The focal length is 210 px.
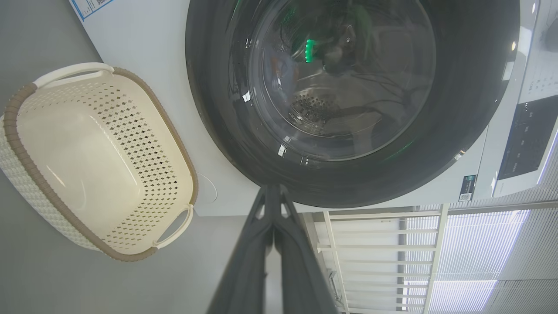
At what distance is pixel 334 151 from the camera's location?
39.9 cm

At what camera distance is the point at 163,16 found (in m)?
0.344

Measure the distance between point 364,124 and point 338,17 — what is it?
17.3cm

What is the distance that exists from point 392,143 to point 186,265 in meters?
0.582

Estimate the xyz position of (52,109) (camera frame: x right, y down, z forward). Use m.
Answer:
(-0.375, -0.071, 0.334)

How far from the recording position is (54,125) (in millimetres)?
347

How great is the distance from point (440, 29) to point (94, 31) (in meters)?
0.580

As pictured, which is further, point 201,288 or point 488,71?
point 201,288

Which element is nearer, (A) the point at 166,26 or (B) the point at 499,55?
(B) the point at 499,55

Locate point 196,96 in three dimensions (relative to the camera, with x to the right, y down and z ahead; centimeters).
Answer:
(-14.4, -9.8, 37.0)

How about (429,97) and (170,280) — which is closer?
(429,97)

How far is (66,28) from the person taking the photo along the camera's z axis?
37.7 centimetres

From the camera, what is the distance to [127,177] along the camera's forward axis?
458 mm

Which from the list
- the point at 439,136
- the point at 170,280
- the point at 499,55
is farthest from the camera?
the point at 170,280

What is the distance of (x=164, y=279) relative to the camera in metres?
0.494

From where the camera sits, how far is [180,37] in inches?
14.03

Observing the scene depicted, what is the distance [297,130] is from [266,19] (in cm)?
19.4

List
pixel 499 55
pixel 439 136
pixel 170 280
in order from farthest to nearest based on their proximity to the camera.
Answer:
pixel 170 280 → pixel 439 136 → pixel 499 55

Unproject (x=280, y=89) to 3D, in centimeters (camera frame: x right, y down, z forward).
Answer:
(0.4, -11.4, 38.3)

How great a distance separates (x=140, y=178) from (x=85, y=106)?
0.178 m

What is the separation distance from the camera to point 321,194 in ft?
1.347

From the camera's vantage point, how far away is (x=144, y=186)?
47.6cm

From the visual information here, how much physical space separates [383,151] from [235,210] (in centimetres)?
38.3
